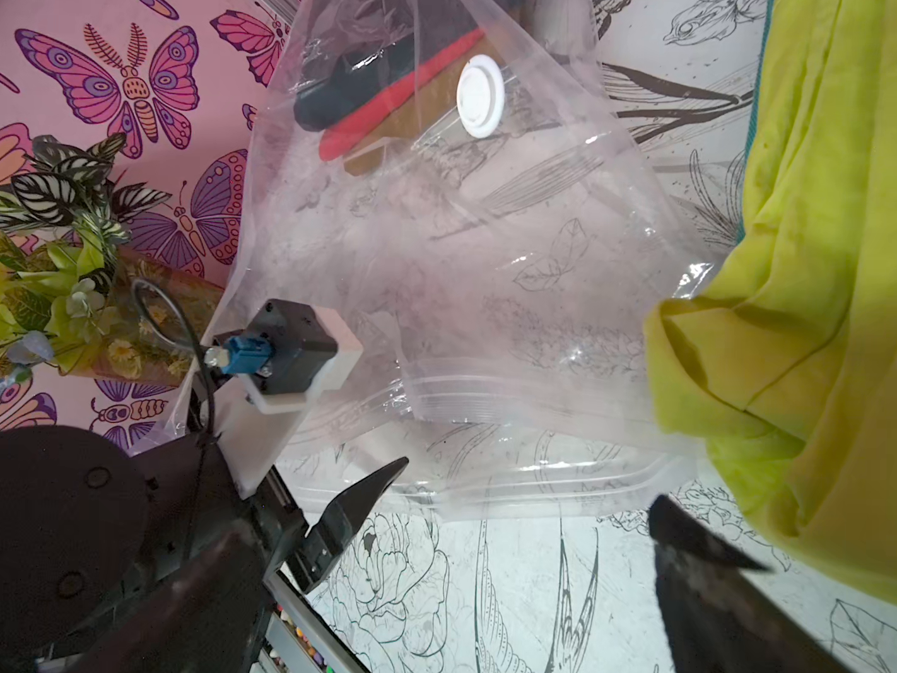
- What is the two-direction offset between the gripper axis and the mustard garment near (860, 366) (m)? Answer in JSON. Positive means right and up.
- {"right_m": 0.125, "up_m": 0.014}
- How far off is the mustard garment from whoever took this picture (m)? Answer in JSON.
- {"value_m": 0.131}
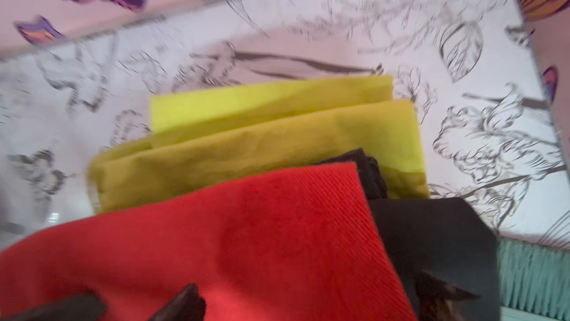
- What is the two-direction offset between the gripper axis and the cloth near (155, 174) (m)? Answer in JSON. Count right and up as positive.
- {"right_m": -0.108, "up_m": 0.013}
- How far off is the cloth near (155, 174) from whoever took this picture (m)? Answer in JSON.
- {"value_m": 0.158}
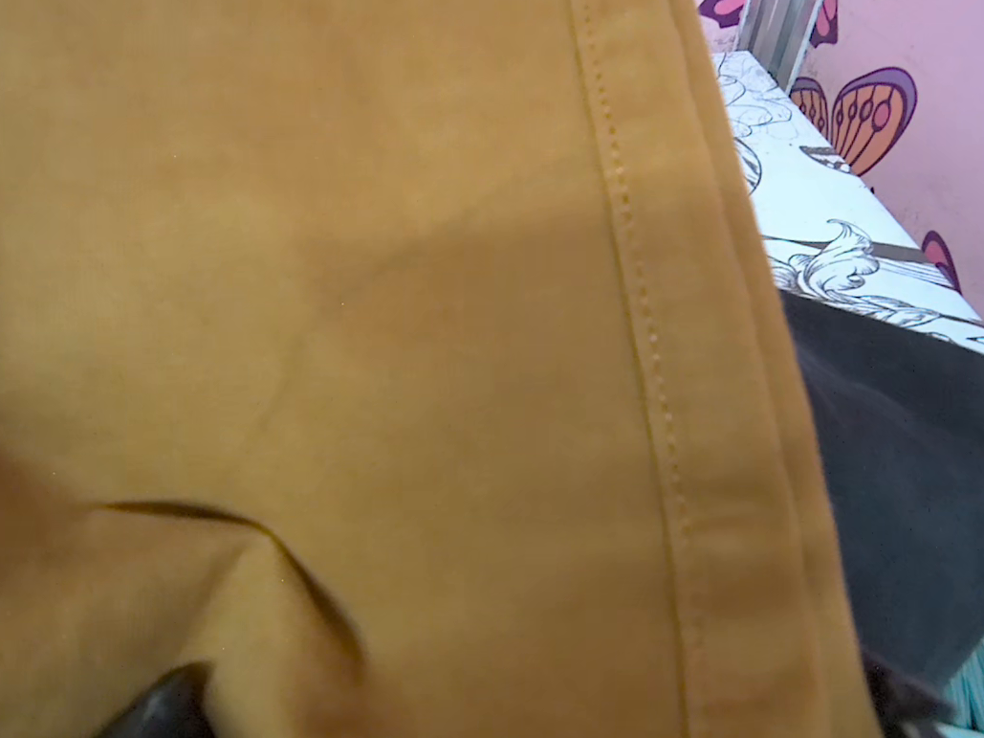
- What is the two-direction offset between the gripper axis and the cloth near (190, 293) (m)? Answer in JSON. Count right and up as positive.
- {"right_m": -0.044, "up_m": 0.055}
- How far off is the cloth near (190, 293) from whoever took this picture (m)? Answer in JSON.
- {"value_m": 0.087}
